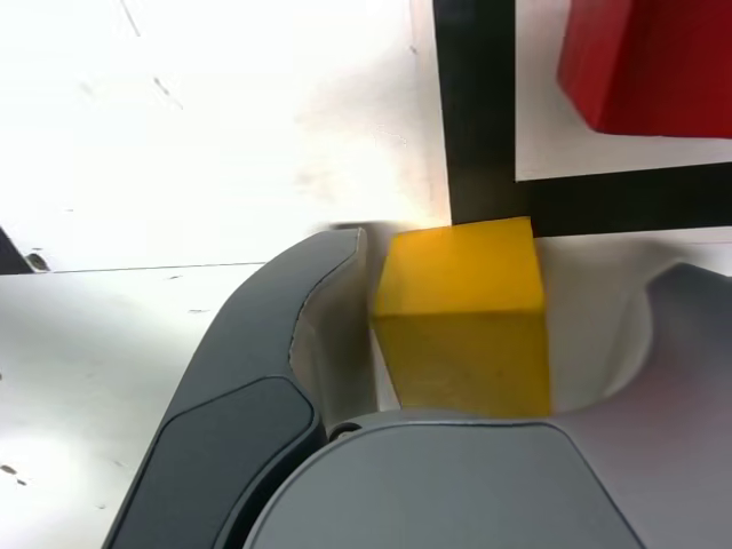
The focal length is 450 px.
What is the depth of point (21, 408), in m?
0.251
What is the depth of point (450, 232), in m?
0.130
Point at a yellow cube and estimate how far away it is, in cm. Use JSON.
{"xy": [462, 320], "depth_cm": 10.6}
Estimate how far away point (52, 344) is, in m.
0.208
